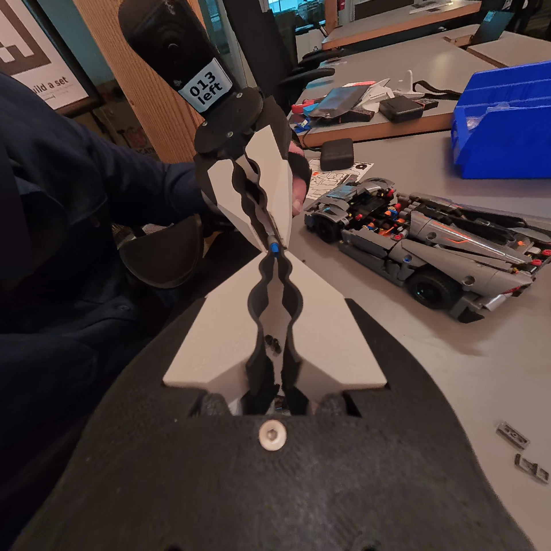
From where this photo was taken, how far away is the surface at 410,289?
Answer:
Somewhere near 262 millimeters.
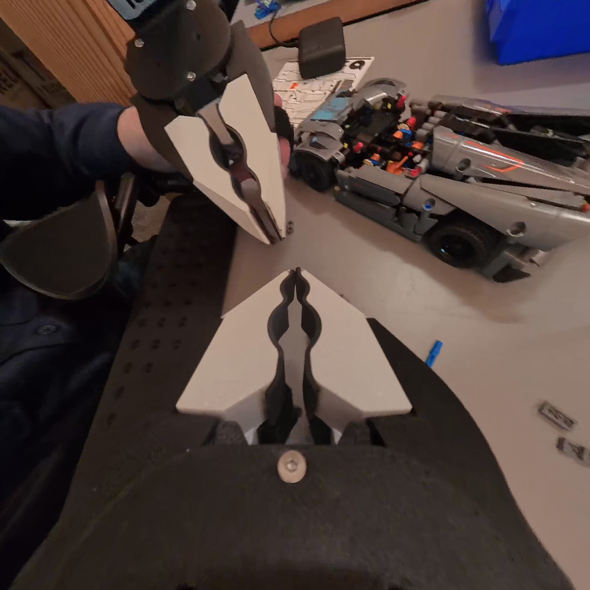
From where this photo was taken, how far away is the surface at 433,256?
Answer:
Somewhere near 221 millimeters.
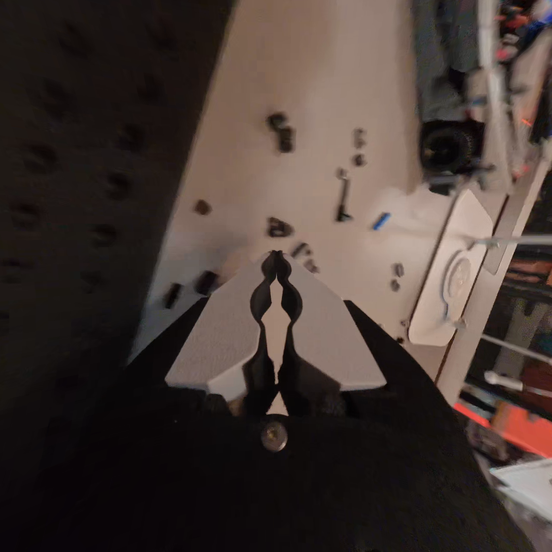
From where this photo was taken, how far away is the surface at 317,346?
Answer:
Somewhere near 74 millimeters.
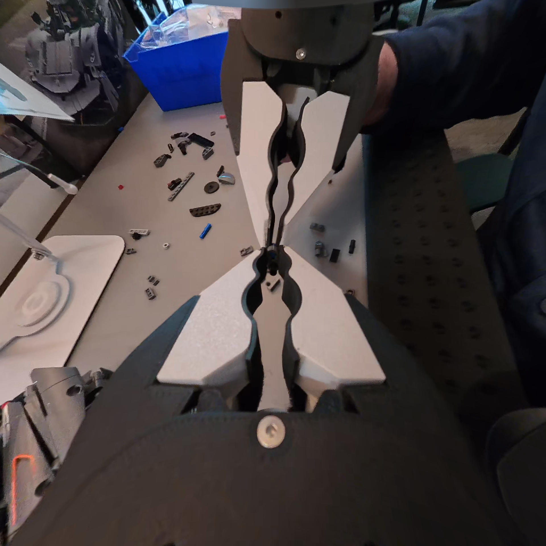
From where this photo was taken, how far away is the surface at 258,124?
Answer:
Somewhere near 137 millimeters.
